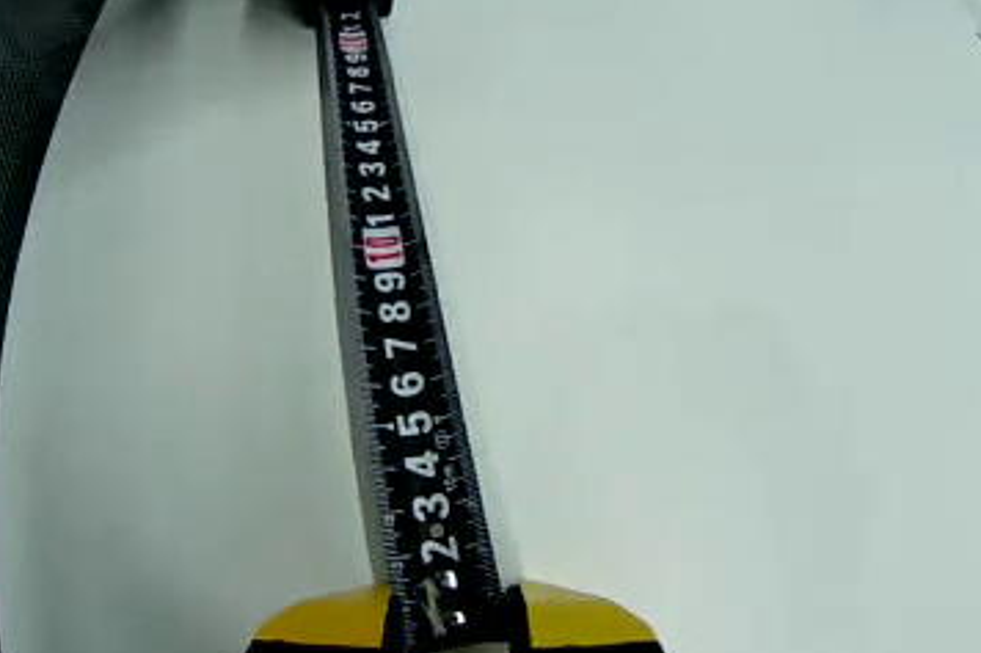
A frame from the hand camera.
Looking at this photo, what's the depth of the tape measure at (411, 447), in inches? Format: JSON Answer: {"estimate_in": 5.1}
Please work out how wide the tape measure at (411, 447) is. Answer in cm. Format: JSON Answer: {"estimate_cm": 2.6}
